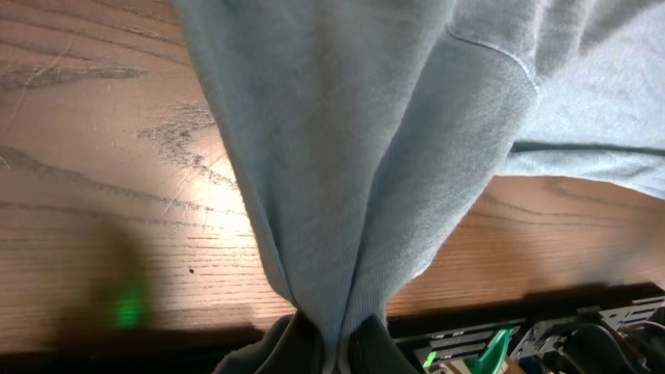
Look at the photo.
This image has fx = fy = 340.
**camera to the spot at (251,142) distance pls
Give it in cm. Answer in a sentence.**
It's about 17.7 cm away.

**What distance is there between the spot at (24,96) and the spot at (302,331) in cm? Answer in a sentence.**
I get 16.6 cm.

**Identify whichever of the spot at (84,210) and the spot at (556,350) lies farther from the camera. Answer in a sentence.**
The spot at (556,350) is the more distant one.

**Tell which is farther away: the spot at (24,96) or the spot at (302,331). Answer in a sentence.**
The spot at (24,96) is more distant.

**I need to know: is the spot at (504,172) over 66 cm from the camera? (yes/no)**
No

